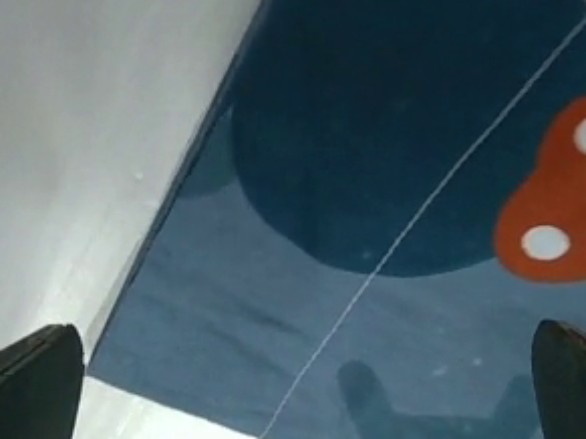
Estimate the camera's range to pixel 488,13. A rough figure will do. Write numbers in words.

One hundred forty-three millimetres.

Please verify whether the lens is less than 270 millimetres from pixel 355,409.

Yes.

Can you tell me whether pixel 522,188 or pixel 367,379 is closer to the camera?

Pixel 522,188.

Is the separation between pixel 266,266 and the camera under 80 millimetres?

No.

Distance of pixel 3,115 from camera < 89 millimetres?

No.

